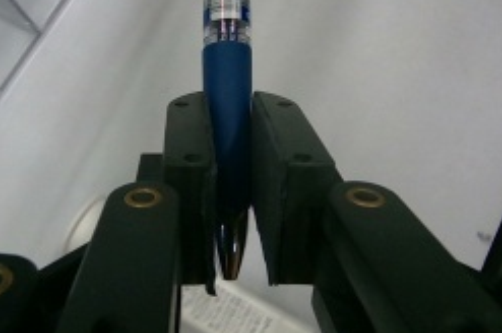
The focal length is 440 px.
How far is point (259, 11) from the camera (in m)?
0.193
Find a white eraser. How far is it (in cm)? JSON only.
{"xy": [244, 327], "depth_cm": 14.5}
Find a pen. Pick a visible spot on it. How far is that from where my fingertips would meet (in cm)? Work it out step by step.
Where the fingertips would meet: pixel (239, 175), depth ≈ 11.2 cm
Pen: pixel (226, 59), depth ≈ 9.5 cm
Ahead = object depth − fingertip depth = 9.5 − 11.2 = -1.7 cm
Right of the fingertips ≈ -0.4 cm
Down from the fingertips ≈ -2.6 cm
Total distance = √(ahead² + right² + down²) = √((-1.7)² + (-0.4)² + (-2.6)²) = 3.1 cm
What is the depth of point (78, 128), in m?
0.187
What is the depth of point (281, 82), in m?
0.185
